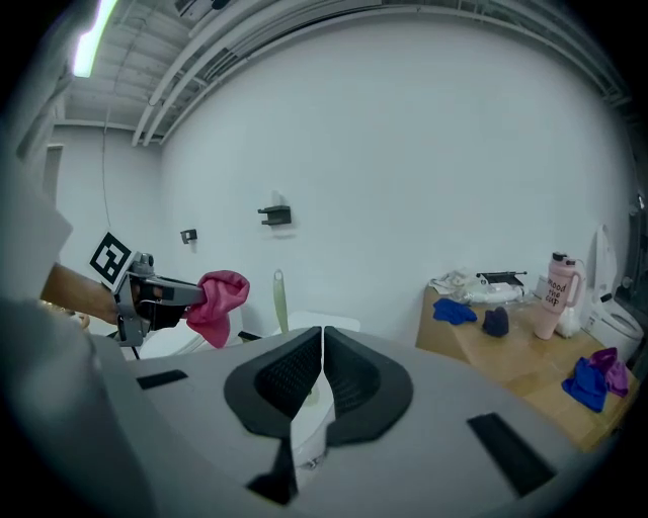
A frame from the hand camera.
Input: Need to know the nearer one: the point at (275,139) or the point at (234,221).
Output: point at (275,139)
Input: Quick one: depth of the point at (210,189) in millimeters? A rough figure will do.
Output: 988
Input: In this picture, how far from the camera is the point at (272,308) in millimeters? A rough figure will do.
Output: 1022
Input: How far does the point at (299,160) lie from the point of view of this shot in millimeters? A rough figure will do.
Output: 734
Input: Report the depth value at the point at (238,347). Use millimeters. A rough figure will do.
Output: 73
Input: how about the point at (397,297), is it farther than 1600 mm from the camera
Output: No
